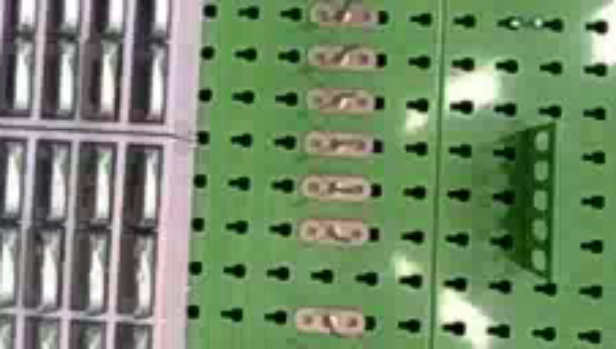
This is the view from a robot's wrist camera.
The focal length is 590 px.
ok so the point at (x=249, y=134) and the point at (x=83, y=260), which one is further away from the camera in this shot The point at (x=249, y=134).
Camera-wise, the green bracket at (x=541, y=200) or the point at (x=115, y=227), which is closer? The point at (x=115, y=227).
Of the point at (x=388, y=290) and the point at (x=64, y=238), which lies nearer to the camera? The point at (x=64, y=238).
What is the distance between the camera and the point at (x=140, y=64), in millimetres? 521 millimetres.
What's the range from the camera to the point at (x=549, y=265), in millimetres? 622 millimetres.
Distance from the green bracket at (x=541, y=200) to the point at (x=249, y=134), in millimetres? 332 millimetres.
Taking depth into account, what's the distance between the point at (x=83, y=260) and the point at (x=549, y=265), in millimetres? 454 millimetres.
